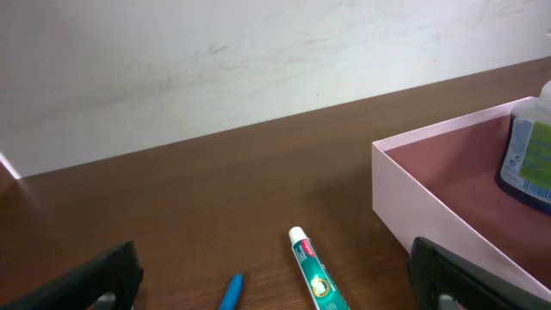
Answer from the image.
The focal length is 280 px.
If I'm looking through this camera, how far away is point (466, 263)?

74 mm from the camera.

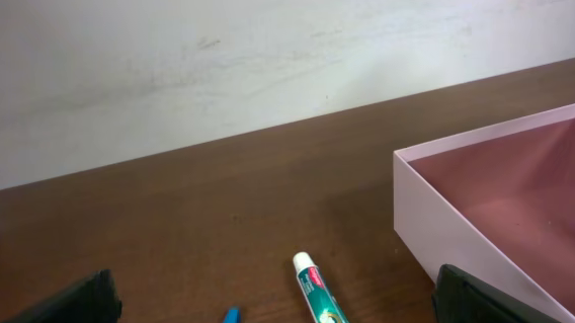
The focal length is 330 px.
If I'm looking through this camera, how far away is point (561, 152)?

329 mm from the camera.

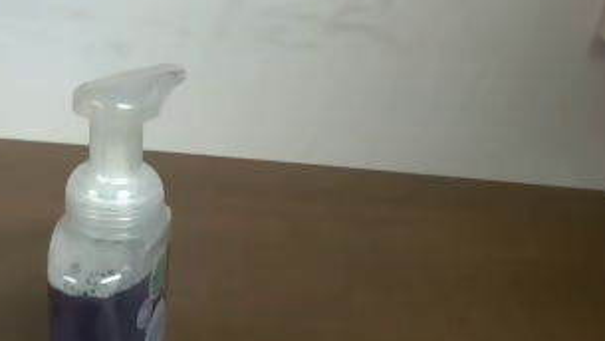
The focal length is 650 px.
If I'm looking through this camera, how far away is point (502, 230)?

568 mm from the camera.

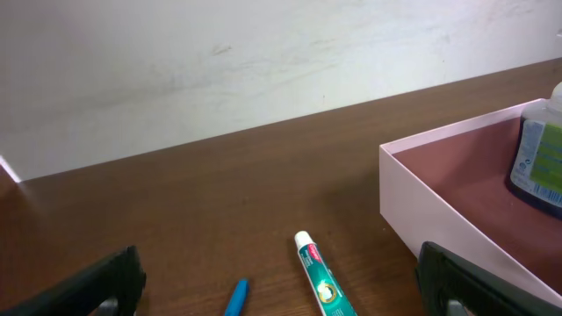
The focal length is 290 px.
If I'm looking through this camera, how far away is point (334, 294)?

239 mm from the camera.

